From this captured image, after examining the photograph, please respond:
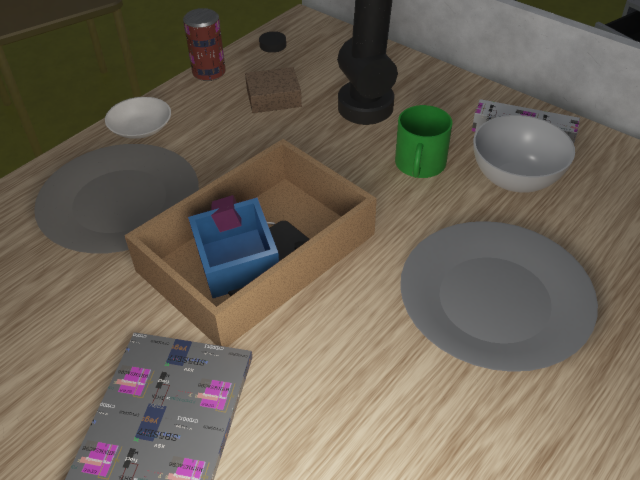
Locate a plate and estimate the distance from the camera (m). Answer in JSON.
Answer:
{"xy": [111, 195], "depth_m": 1.132}

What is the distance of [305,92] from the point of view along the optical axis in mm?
1332

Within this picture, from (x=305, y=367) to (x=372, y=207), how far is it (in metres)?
0.26

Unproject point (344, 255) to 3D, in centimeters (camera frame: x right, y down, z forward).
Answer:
(3.6, 2.3, 103.3)

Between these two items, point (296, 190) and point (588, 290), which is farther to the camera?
point (296, 190)

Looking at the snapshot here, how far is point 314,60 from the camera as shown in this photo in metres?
1.41

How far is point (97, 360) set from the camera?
0.92m

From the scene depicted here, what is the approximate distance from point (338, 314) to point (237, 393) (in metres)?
0.18

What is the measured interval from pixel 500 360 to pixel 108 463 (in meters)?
0.49

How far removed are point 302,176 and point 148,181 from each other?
0.850ft

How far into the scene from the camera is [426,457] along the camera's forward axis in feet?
2.68

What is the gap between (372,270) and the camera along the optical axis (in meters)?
1.02

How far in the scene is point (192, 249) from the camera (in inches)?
41.26

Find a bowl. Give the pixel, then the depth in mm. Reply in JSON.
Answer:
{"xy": [138, 117], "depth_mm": 1278}

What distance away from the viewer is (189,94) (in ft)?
4.37

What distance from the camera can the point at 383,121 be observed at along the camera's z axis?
4.149 feet

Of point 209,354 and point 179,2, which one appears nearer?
point 209,354

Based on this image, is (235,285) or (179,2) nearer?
(235,285)

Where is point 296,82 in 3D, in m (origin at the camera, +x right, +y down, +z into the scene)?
(-0.043, -0.291, 1.289)
